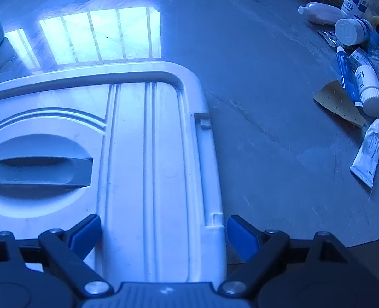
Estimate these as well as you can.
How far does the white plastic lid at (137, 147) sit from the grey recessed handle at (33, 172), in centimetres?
8.1 centimetres
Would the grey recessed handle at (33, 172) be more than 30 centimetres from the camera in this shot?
No
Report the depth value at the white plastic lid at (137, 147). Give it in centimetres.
15.9 centimetres
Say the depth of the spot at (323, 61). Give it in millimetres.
270 millimetres
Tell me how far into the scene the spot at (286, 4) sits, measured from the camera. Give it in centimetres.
35.0 centimetres
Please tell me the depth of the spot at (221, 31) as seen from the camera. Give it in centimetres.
27.5 centimetres
